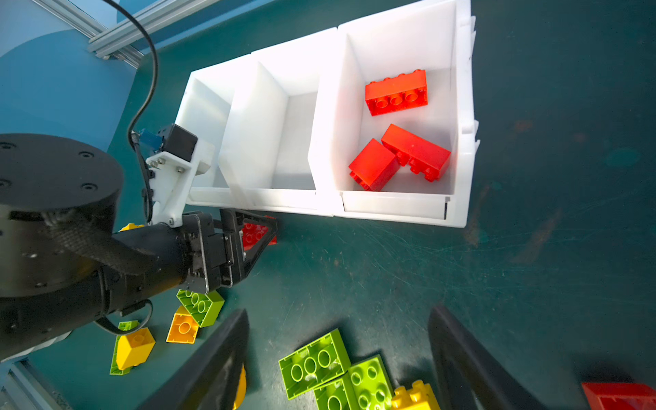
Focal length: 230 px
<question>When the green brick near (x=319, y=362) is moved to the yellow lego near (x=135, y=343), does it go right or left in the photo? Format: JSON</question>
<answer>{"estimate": "left"}</answer>
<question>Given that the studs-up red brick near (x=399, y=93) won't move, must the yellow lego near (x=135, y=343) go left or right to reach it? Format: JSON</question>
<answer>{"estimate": "right"}</answer>
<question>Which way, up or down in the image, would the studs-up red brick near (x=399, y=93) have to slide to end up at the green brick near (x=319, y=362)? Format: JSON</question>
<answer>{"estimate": "down"}</answer>
